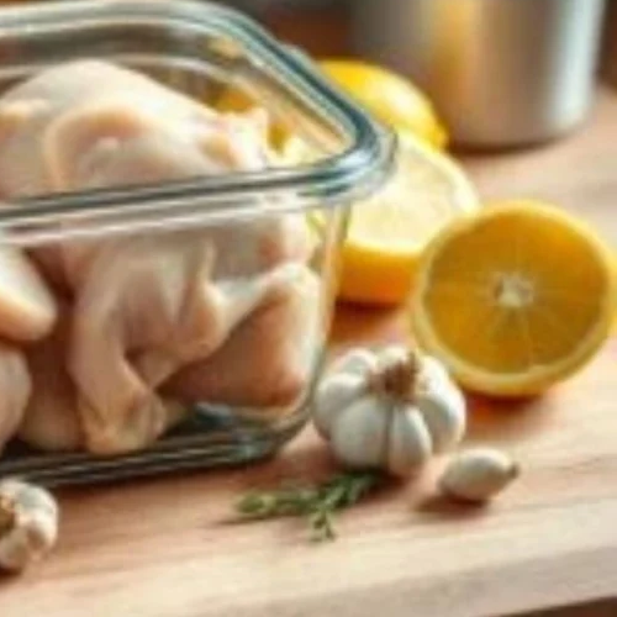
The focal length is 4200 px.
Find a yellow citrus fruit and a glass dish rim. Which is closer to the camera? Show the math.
Yellow citrus fruit: pixel (401, 222), depth ≈ 142.4 cm
Glass dish rim: pixel (31, 209), depth ≈ 127.7 cm
Depths: 127.7 < 142.4
Answer: glass dish rim
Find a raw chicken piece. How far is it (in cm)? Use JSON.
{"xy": [151, 270], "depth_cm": 128.2}
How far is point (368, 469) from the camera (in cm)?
131.9
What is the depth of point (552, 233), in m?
1.363
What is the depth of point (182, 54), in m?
1.446
